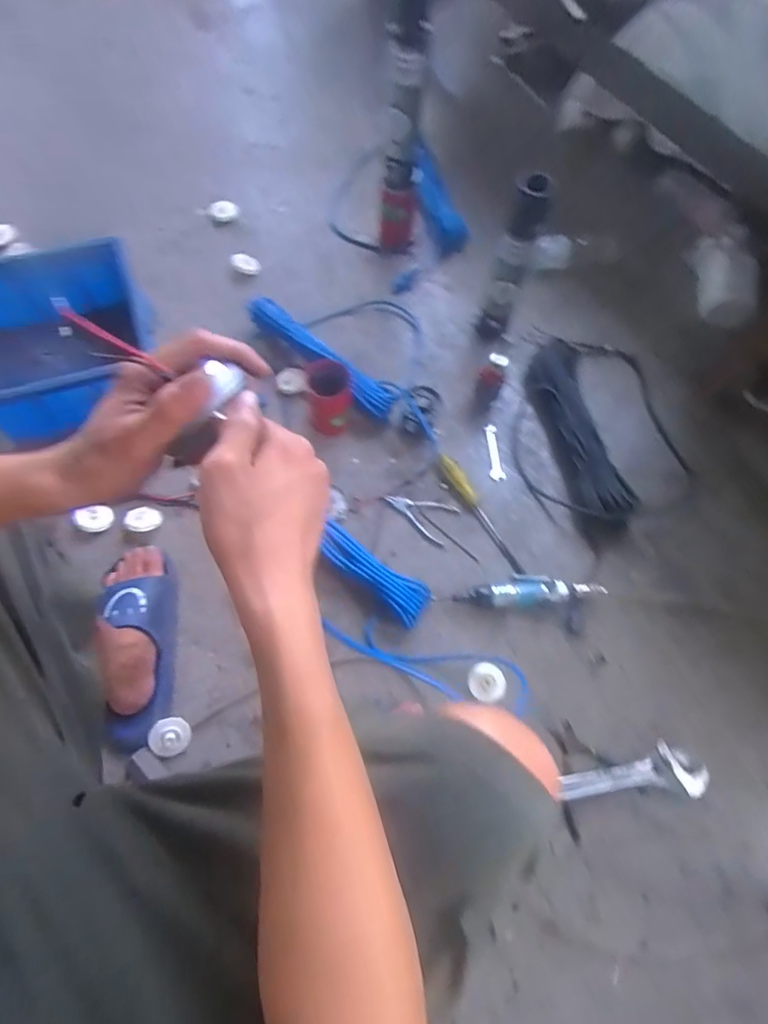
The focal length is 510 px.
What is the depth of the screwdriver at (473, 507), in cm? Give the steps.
Edges: (437, 455), (525, 572)
Actual size across the line of sight ~ 26.0 cm
Apparent size = sqrt((525 - 437)**2 + (572 - 455)**2) = 146 px
Distance from the camera = focal length * actual size / apparent size = 510 * 26.0 / 146 = 90.8 cm
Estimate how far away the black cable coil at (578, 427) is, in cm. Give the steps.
Edges: (549, 335), (637, 513)
Actual size across the line of sight ~ 37.5 cm
Apparent size = sqrt((637 - 549)**2 + (513 - 335)**2) = 199 px
Distance from the camera = focal length * actual size / apparent size = 510 * 37.5 / 199 = 96.1 cm
